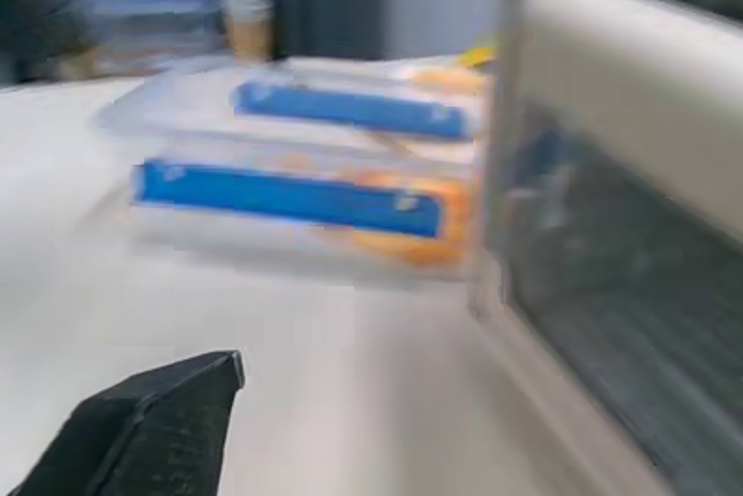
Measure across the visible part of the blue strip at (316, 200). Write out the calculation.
Physical size ~ 14.9 cm
Opposite edges: (137, 179), (442, 216)
Size in pixels = sqrt((442 - 137)**2 + (216 - 179)**2) = 307 px
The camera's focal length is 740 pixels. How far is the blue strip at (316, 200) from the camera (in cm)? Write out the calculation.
Distance from the camera = focal length * physical size / size in pixels = 740 * 14.9 / 307 = 35.9 cm
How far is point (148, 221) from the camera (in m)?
0.42
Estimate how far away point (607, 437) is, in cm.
25.1
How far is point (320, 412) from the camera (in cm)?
29.3
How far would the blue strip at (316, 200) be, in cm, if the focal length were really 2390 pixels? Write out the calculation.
Distance from the camera = focal length * physical size / size in pixels = 2390 * 14.9 / 307 = 116.0 cm
